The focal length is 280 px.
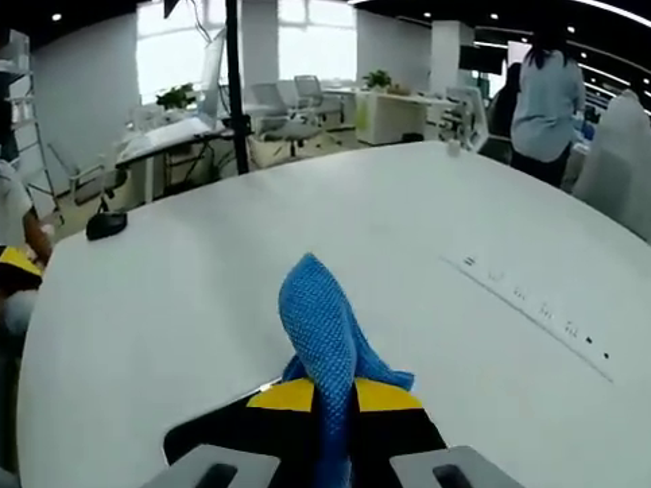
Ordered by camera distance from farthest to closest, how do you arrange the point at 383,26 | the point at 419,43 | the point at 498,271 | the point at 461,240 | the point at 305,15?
1. the point at 419,43
2. the point at 383,26
3. the point at 305,15
4. the point at 461,240
5. the point at 498,271

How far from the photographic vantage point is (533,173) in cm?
135.2

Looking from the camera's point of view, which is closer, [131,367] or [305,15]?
[131,367]

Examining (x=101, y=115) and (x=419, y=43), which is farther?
(x=419, y=43)

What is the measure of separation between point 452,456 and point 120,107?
4.67 metres

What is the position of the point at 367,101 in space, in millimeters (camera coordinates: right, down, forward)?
(571, -1925, 3483)

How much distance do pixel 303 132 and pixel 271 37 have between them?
2388 millimetres

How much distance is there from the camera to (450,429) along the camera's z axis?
17.0 cm

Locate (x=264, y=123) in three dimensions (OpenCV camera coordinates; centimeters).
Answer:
(-60.5, -122.1, 264.5)

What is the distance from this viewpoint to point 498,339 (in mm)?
239

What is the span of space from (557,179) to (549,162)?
0.14 m

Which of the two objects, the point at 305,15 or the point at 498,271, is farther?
the point at 305,15

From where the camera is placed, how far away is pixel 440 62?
4.84 metres

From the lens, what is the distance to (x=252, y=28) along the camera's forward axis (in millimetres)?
3483

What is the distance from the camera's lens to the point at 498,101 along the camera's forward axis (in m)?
1.64

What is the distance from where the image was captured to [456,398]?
7.57 inches

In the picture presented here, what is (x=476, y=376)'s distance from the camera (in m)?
0.21

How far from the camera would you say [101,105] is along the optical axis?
110.29 inches

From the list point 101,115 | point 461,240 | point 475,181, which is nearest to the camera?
point 461,240

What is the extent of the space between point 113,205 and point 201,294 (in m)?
2.39

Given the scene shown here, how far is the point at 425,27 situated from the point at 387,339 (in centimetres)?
711.7

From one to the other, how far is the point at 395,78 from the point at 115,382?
6.24 m

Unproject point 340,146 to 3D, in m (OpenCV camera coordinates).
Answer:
(0.201, -1.303, 3.635)
